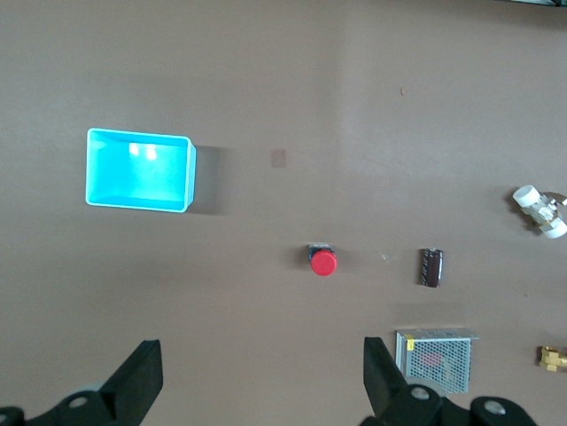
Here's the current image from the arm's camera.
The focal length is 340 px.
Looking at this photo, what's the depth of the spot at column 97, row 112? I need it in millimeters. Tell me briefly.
Roughly 541mm.
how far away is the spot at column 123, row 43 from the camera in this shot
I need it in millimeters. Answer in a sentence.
It's about 531mm away.
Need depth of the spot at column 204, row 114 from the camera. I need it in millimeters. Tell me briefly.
Looks like 548mm.
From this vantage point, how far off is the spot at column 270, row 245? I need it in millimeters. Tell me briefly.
575mm, roughly.
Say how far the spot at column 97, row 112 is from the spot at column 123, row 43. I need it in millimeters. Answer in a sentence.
That's roughly 115mm.
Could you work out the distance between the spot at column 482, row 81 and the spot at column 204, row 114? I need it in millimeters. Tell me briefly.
Estimated: 458mm.
